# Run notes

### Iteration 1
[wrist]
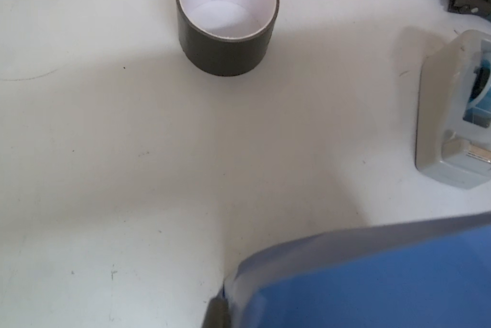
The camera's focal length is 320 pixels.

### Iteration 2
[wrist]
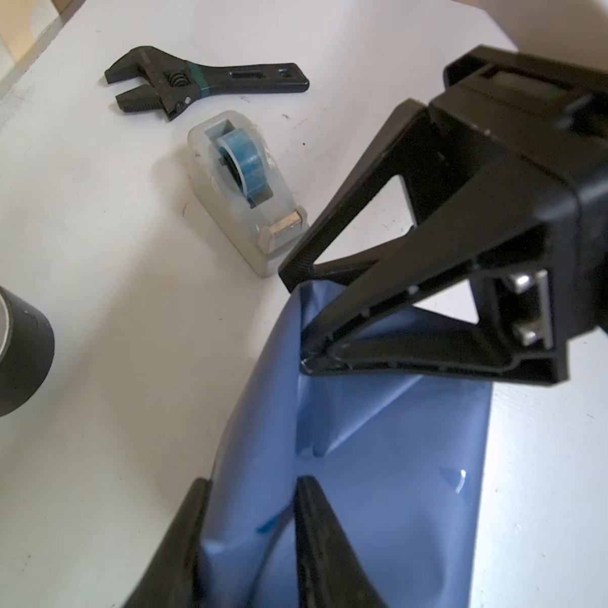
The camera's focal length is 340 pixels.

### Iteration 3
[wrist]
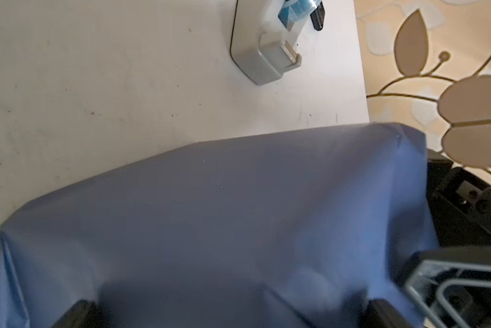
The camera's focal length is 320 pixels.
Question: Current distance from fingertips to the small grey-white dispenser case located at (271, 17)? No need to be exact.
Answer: 222 millimetres

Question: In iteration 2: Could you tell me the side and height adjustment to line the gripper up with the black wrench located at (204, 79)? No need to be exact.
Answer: left 48 millimetres; up 123 millimetres

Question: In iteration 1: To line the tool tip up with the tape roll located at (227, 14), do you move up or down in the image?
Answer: up

